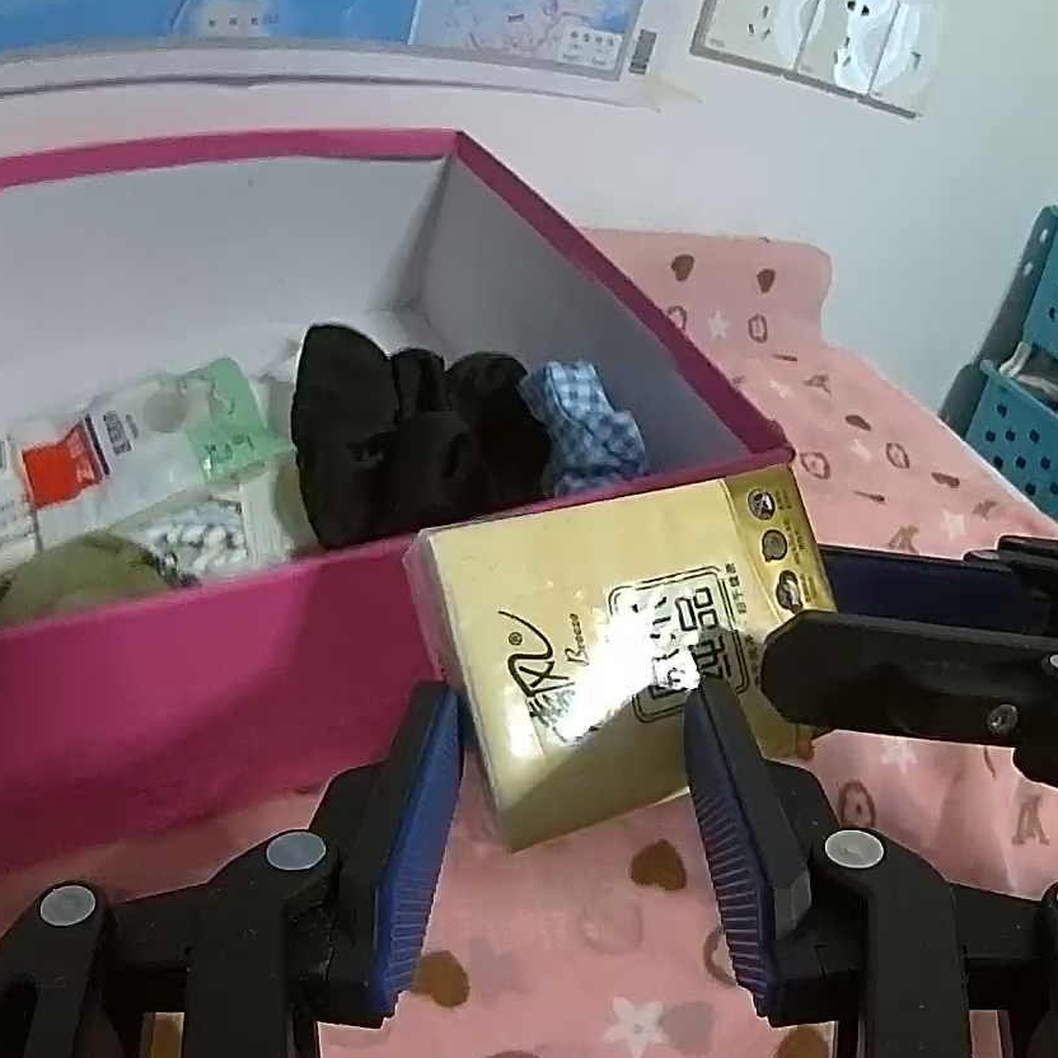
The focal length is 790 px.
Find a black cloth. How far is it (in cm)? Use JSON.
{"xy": [407, 441], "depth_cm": 24.5}
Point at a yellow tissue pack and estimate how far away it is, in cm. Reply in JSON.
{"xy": [576, 626], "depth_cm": 12.2}
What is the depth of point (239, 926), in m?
0.063
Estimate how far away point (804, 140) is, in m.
0.504
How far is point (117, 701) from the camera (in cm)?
13.9
